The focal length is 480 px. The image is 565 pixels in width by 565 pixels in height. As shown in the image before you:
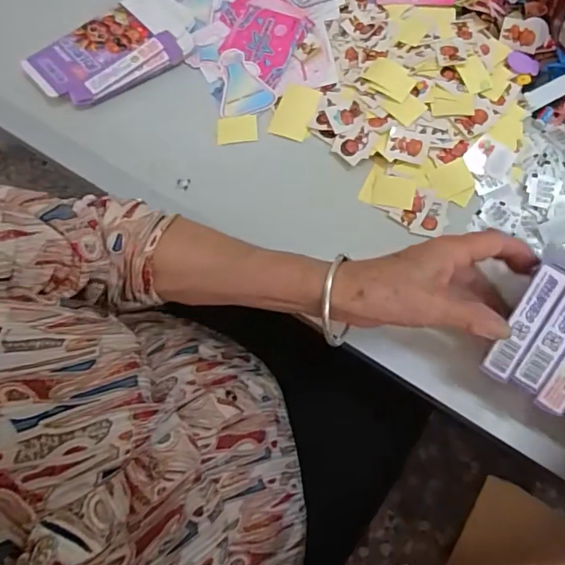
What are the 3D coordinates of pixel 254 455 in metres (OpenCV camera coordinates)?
(-0.016, 0.134, 0.437)

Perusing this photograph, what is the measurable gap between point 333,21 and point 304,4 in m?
0.039

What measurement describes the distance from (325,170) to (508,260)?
7.86 inches

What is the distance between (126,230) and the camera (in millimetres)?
369

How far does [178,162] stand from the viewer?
1.585ft

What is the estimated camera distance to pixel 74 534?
0.846ft

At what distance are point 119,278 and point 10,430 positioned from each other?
14.8 centimetres

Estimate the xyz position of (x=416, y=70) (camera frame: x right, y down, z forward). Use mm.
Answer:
(134, -214, 435)

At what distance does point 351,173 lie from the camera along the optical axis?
452 mm

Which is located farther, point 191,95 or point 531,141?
point 191,95

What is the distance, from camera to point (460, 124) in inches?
16.36

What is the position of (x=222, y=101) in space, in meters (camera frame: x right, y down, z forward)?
(-0.059, -0.190, 0.493)

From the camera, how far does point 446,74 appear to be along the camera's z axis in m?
0.430

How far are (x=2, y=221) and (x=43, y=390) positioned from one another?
0.095 m

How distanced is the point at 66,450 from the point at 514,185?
388 millimetres

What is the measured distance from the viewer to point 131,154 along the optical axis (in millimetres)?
498

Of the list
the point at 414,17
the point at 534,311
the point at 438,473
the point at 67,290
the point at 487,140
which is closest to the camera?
the point at 534,311

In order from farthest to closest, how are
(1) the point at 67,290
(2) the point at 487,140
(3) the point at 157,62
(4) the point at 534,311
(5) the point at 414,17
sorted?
(3) the point at 157,62 > (5) the point at 414,17 > (2) the point at 487,140 > (1) the point at 67,290 > (4) the point at 534,311

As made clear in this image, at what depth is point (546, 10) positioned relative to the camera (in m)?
0.414

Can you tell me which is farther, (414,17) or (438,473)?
(438,473)

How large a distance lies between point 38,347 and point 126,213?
11.5 centimetres

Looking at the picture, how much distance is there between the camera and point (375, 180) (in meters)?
0.443

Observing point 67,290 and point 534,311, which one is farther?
point 67,290
